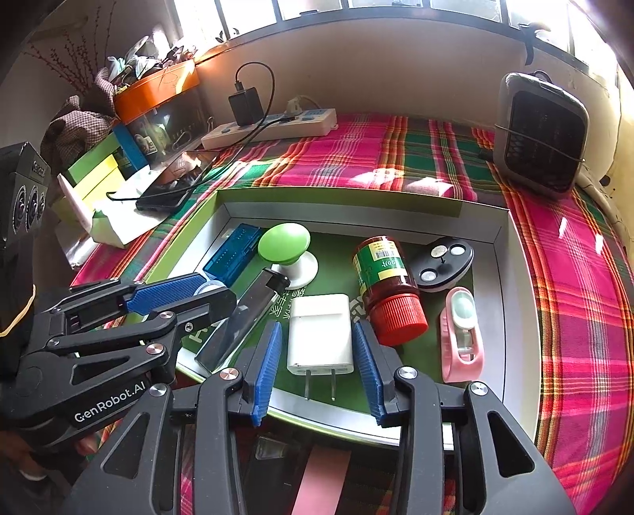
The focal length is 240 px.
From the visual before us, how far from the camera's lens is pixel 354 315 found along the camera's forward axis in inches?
5.64

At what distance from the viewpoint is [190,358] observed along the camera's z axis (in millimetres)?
140

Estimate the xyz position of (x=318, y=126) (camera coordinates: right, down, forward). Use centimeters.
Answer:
(0.5, -20.7, 32.2)

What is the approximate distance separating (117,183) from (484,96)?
29.62 inches

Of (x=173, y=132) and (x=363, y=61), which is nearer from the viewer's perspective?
(x=363, y=61)

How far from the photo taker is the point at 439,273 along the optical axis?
12.6 cm

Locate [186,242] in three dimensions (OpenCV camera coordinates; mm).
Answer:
(-106, -19, 179)

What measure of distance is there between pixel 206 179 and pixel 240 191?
135 mm

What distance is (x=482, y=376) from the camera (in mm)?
102

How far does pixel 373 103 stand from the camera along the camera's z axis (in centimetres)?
36.9

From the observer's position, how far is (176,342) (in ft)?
0.30

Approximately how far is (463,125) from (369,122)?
0.560 ft

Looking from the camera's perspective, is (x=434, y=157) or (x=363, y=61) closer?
(x=434, y=157)

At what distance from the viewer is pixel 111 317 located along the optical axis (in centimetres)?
10.9

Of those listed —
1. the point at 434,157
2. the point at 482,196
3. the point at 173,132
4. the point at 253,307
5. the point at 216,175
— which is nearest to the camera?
the point at 253,307

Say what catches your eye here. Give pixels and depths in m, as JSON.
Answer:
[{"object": "red-capped bottle", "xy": [386, 285], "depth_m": 0.117}, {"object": "pink holder", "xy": [462, 333], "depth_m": 0.103}, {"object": "white plug charger", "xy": [319, 345], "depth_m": 0.113}]

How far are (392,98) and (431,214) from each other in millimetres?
332

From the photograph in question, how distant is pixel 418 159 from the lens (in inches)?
9.91
